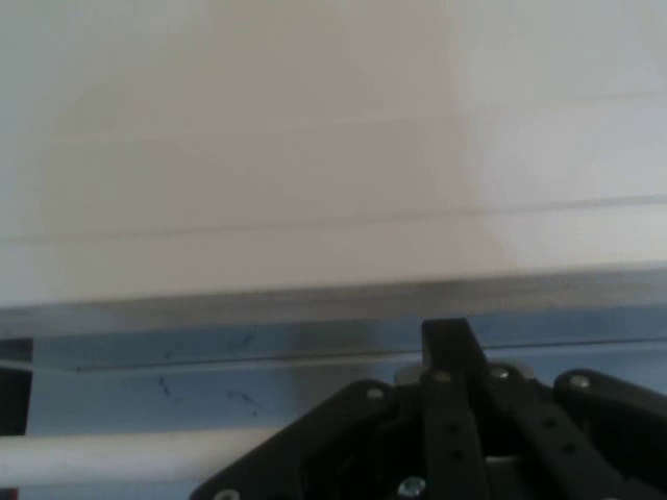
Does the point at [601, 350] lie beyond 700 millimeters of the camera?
no
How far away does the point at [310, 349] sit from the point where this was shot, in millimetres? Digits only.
486
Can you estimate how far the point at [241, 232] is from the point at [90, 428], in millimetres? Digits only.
363
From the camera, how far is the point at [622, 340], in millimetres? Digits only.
472
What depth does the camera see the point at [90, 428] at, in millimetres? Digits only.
483
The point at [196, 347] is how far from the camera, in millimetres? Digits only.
491
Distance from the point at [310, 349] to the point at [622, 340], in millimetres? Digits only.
233
